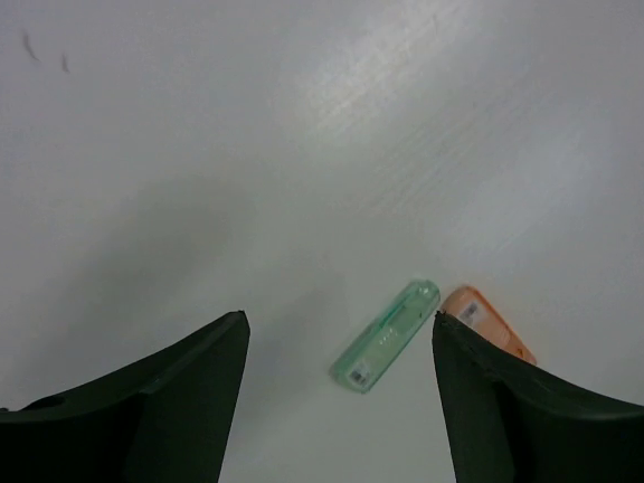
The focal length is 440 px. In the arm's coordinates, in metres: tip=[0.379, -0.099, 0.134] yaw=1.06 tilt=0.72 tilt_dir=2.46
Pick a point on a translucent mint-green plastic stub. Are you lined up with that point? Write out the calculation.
Translucent mint-green plastic stub: pixel (360, 366)
Where the gripper would land if lowered straight down: (314, 268)
Offset right in the image ≈ 0.027 m
Offset up in the image ≈ -0.063 m
Image right, in the arm's axes = (cos(yaw), sin(yaw)) = (cos(1.06), sin(1.06)) = (0.489, 0.872)
Image up, in the arm's axes = (-sin(yaw), cos(yaw)) = (-0.872, 0.489)
Move = offset right × image right + offset up × image up = 0.027 × (0.489, 0.872) + (-0.063) × (-0.872, 0.489) = (0.068, -0.007) m
Target = tip + move = (0.379, -0.099) + (0.068, -0.007) = (0.447, -0.106) m
Length of the move = √(0.068² + (-0.007)²) = 0.068 m
Lined up (within 0.02 m)? 0.068 ≥ 0.02, so no
